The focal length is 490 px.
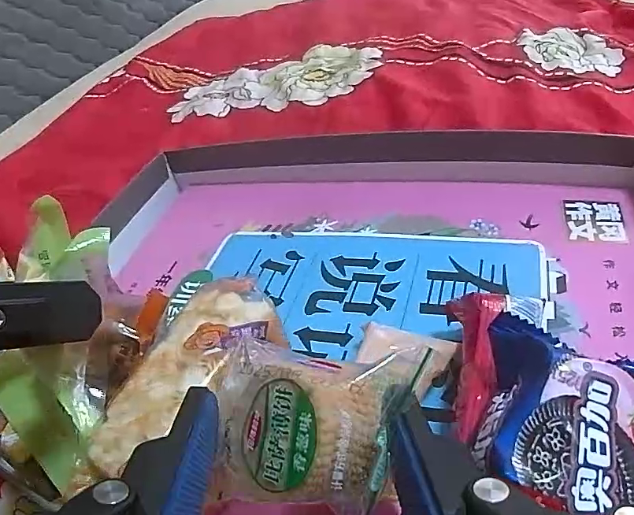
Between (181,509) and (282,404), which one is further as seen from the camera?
(282,404)

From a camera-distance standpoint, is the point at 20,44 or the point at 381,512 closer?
the point at 381,512

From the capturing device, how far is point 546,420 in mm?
96

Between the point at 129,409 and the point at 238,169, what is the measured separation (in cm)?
20.0

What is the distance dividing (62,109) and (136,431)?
1.941 ft

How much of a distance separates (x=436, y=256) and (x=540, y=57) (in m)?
0.24

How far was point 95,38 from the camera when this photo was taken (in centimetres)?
74.3

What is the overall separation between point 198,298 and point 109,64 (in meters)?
0.72

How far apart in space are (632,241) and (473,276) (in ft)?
0.27

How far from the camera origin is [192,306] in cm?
15.9

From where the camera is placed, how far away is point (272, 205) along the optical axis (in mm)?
281

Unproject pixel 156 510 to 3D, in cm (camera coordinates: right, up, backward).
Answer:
(-2.7, -4.3, -7.1)

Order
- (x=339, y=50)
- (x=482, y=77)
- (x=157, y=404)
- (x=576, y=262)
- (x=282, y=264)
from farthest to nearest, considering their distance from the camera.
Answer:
(x=339, y=50) > (x=482, y=77) > (x=282, y=264) > (x=576, y=262) > (x=157, y=404)

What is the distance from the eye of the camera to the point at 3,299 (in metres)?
0.11

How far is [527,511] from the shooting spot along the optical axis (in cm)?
6.8

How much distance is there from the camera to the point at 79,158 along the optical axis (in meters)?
0.41

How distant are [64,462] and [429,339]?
13.6 centimetres

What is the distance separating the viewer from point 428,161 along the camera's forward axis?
25.7 cm

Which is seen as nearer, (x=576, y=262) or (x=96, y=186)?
(x=576, y=262)

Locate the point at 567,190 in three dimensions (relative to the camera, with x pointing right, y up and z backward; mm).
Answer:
(131, 36, -228)

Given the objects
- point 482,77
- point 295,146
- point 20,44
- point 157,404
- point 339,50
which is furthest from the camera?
point 20,44

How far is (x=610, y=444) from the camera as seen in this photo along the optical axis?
0.292 ft

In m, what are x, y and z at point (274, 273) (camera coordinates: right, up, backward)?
(-0.021, -0.008, -0.235)
